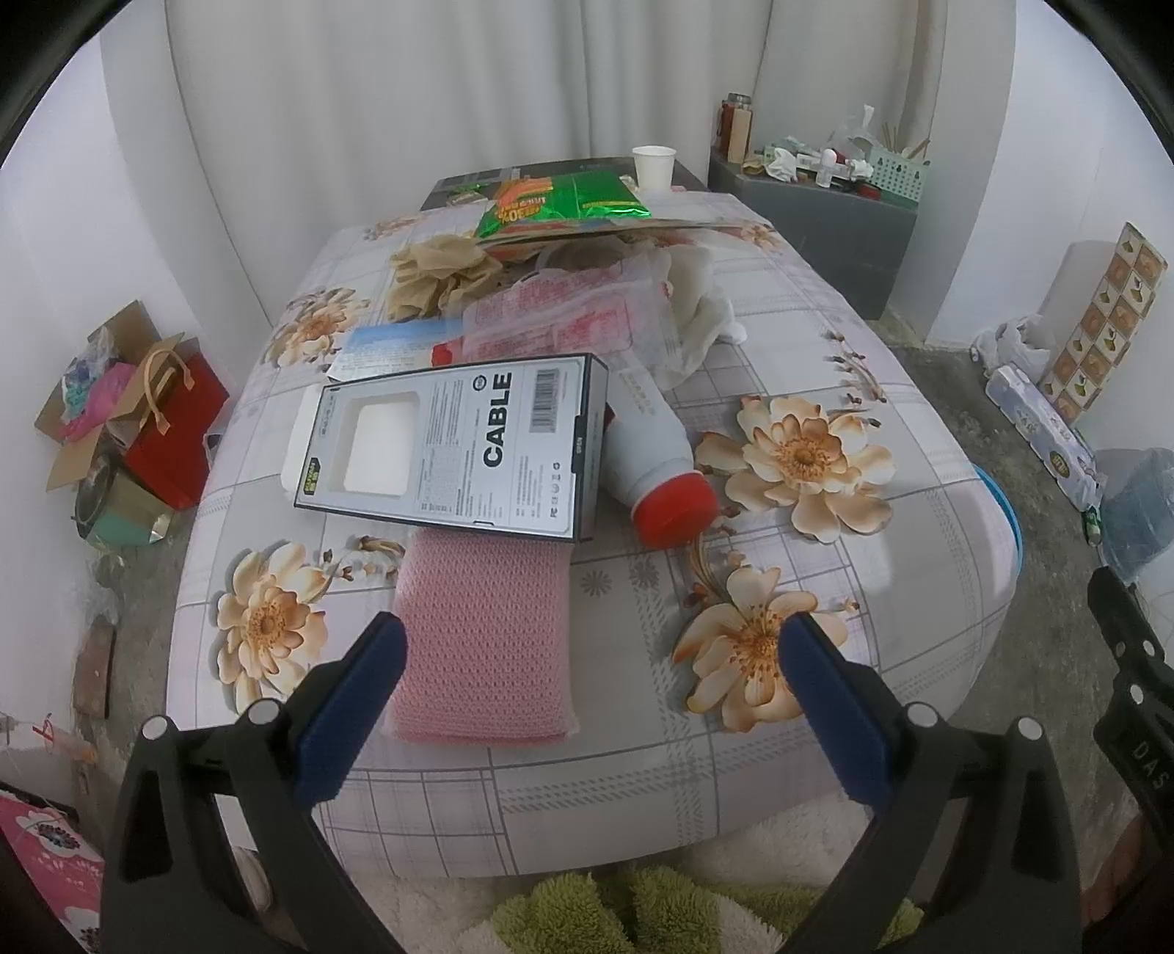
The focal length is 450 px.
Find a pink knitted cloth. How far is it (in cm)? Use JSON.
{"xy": [478, 601], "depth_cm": 18.9}
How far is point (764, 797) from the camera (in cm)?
15.8
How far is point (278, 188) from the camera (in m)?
0.736
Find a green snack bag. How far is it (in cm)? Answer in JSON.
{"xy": [596, 194], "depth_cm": 35.7}
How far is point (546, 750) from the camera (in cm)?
17.5
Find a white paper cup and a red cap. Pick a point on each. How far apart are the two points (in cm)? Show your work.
White paper cup: pixel (654, 160), depth ≈ 57.6 cm
Red cap: pixel (679, 508), depth ≈ 19.8 cm
Offset across the image ≈ 54.4 cm
Depth offset = 57.6 - 19.8 = 37.8 cm
Distance = √(offset across the image² + depth offset²) = √(54.4² + 37.8²) = 66.2 cm
